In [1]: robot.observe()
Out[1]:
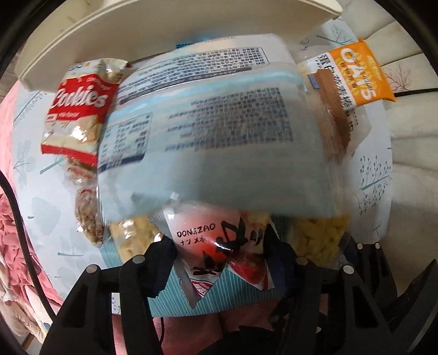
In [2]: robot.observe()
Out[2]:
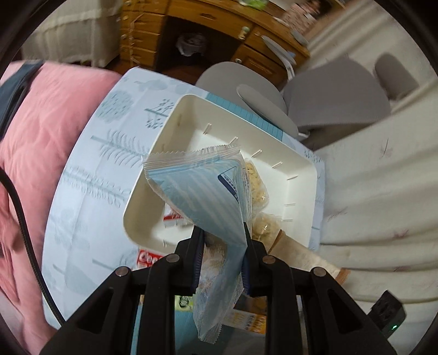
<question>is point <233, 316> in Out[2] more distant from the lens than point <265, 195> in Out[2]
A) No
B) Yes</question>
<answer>A</answer>
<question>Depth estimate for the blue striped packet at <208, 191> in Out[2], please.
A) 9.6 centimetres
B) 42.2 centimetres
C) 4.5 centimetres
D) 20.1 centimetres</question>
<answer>A</answer>
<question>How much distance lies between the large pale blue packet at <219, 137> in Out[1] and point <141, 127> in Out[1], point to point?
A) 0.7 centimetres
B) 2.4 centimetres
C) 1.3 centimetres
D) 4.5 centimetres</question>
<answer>D</answer>
